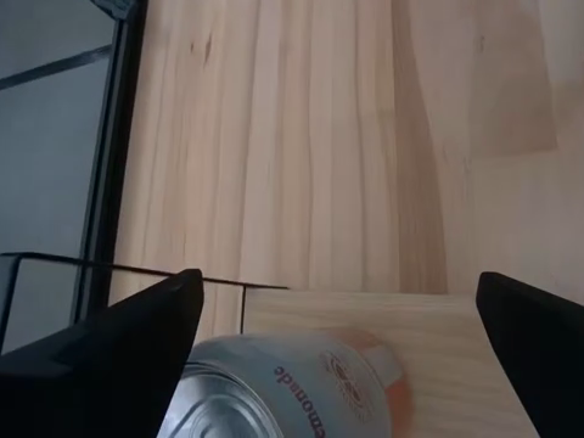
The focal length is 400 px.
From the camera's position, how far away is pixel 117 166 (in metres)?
0.363

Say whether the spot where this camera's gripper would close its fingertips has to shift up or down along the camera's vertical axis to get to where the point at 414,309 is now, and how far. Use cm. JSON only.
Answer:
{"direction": "down", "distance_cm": 2.5}

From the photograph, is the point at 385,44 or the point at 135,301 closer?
the point at 135,301

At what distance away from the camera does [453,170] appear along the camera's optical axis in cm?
23.7

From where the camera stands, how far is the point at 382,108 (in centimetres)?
26.5

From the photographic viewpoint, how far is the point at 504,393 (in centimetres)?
16.7

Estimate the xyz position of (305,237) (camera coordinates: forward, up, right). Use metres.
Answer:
(0.270, -0.013, 0.010)

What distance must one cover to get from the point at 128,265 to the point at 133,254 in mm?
10

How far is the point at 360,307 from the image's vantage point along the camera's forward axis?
0.202 metres

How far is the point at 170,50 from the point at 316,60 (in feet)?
0.502

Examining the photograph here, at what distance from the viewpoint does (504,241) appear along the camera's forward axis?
21.6 centimetres

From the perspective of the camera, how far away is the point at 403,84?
0.262 meters

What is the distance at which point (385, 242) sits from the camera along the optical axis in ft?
0.805

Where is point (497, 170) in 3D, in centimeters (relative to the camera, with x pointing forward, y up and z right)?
(22.6, 2.8, 12.1)

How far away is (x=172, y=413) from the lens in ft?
0.311

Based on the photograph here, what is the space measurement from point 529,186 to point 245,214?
187 mm

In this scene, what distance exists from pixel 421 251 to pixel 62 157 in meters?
1.895

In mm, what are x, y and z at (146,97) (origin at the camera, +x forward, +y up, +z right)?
(369, 112, -134)

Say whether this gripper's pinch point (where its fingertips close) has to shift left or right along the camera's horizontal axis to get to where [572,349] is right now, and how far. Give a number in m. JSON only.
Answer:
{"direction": "right", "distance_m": 0.039}

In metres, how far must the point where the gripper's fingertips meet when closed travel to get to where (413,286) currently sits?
0.138

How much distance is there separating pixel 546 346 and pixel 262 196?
23.0 cm

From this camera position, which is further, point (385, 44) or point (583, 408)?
point (385, 44)

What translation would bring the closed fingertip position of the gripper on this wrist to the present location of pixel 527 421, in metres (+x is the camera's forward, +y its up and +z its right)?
(0.053, -0.066, 0.085)

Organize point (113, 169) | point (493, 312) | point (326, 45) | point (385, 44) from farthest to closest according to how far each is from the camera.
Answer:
point (113, 169) > point (326, 45) > point (385, 44) > point (493, 312)

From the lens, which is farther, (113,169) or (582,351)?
(113,169)

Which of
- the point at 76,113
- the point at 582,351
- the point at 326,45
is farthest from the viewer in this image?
the point at 76,113

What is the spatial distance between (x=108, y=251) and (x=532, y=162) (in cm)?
32.4
